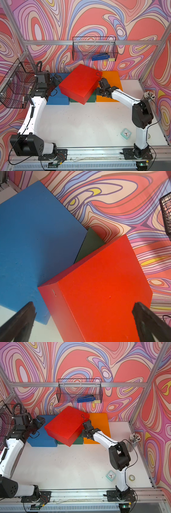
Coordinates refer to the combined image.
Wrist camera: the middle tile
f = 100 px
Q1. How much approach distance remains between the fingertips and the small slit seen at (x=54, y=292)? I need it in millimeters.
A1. Looks like 74 millimeters.

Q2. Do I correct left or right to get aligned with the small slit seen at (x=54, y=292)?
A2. Confirmed: left.

